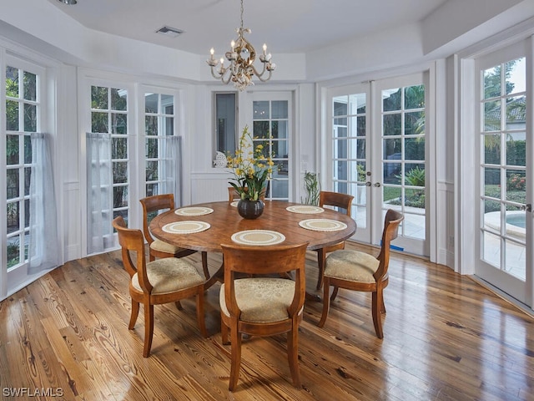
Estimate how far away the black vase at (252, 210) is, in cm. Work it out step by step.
Endpoints: (236, 208), (264, 208)
Real span ≈ 21.8 cm
Span in the image = 264 - 236 = 28 px
Focal length ≈ 350 px
Depth = focal length * real span / span in the image = 350 * 21.8 / 28 = 272.5 cm
